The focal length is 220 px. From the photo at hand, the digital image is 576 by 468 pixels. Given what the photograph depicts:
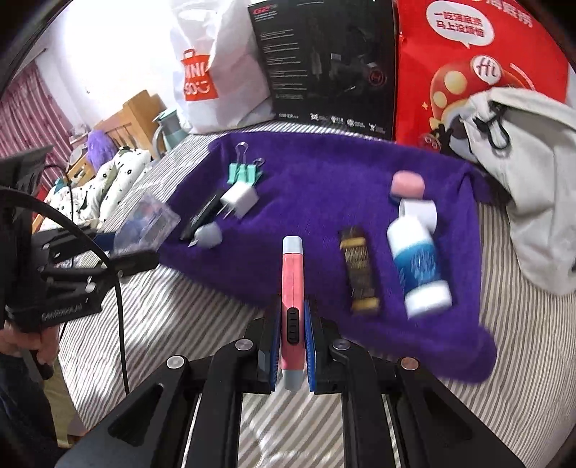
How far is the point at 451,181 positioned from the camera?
190mm

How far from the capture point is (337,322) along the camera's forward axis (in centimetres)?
13.2

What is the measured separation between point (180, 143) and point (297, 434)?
1.806 ft

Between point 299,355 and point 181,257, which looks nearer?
point 299,355

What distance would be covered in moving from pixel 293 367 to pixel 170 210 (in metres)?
0.150

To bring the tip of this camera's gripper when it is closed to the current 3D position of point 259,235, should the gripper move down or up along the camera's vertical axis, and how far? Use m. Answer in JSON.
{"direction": "up", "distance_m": 0.046}

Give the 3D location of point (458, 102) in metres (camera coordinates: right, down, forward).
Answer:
(0.186, -0.160, 0.157)

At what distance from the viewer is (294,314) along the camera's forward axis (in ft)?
0.359

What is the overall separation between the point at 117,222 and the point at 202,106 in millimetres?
267

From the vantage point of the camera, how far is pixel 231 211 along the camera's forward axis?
9.28 inches

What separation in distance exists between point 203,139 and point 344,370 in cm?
47.6

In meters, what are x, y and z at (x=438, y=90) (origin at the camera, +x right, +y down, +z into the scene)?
(0.165, -0.175, 0.163)

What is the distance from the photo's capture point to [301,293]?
116 mm

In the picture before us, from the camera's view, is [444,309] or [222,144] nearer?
[444,309]

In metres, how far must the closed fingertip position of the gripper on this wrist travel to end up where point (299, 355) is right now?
0.034

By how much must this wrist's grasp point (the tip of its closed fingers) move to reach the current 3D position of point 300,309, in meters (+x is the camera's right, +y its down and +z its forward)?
(0.003, -0.003, -0.018)

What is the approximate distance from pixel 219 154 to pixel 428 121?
0.943ft

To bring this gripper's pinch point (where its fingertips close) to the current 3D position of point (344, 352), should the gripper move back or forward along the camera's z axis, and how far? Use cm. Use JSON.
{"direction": "back", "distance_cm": 5.8}

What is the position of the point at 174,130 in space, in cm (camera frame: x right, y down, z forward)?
(-30.5, -29.6, 45.7)

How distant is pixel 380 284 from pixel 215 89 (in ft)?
1.201

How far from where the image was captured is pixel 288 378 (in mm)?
99

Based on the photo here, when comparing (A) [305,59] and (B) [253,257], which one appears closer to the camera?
(B) [253,257]

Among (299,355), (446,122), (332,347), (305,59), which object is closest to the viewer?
(332,347)

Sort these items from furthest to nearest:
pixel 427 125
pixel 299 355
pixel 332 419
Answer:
pixel 427 125 > pixel 332 419 > pixel 299 355

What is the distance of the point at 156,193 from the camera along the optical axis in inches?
13.03

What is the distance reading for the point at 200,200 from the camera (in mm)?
268

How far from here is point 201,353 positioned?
0.556 ft
